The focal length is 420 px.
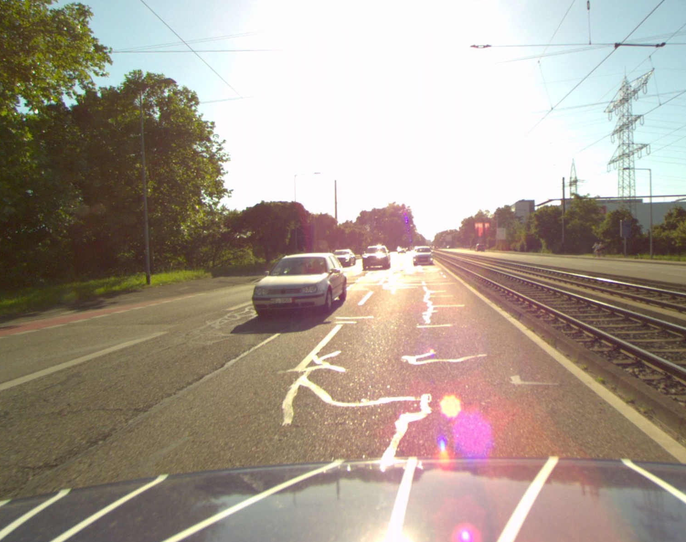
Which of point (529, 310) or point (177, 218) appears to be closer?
point (529, 310)

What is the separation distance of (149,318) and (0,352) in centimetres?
345

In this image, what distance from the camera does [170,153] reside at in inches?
886

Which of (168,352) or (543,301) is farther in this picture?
(543,301)

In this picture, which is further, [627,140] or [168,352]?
[627,140]

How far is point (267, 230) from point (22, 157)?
2200 cm

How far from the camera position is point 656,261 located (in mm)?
28540

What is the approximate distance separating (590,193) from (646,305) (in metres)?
53.2

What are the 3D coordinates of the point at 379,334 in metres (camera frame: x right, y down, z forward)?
(0.76, 1.19, 7.89)

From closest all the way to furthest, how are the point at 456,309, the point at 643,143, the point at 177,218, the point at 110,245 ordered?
the point at 456,309 < the point at 177,218 < the point at 110,245 < the point at 643,143

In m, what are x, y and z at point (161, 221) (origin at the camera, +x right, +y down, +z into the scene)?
(-8.51, -2.48, 21.99)

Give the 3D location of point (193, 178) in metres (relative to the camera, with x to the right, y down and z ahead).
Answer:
(-8.13, -5.28, 25.02)

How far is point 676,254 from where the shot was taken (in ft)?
114

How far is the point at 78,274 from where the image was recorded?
82.2ft

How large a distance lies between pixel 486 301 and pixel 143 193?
1894 cm

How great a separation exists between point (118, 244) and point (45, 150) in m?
8.79

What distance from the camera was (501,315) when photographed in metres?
8.88

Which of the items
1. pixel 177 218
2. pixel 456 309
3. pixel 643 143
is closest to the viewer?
pixel 456 309

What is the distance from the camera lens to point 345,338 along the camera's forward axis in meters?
7.77

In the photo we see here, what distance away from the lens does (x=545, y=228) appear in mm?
62244

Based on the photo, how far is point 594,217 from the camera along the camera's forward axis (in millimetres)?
52964

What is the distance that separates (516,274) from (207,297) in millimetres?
14381

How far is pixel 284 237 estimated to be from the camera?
124ft
